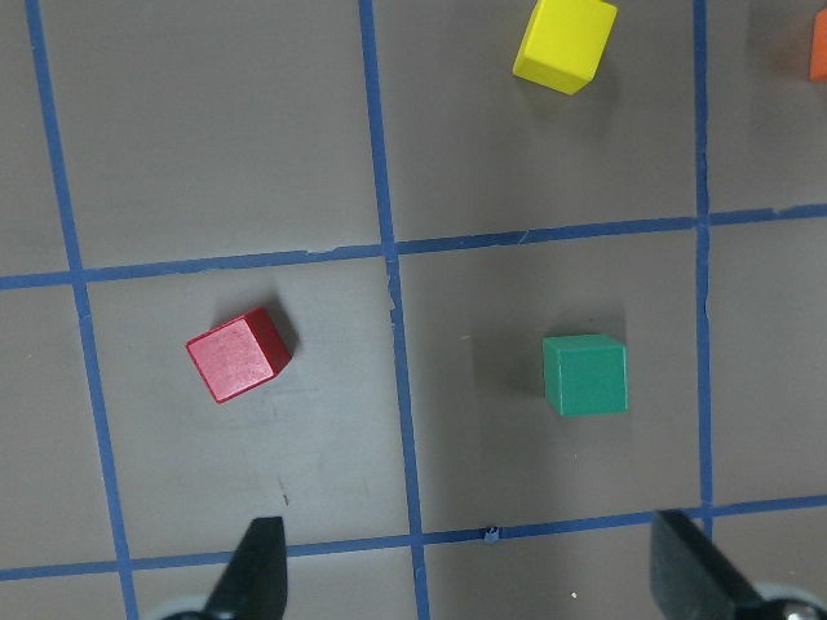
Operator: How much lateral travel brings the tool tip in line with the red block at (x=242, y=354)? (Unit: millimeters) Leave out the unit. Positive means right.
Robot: -136
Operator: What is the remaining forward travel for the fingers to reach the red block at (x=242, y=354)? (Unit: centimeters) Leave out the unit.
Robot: 26.4
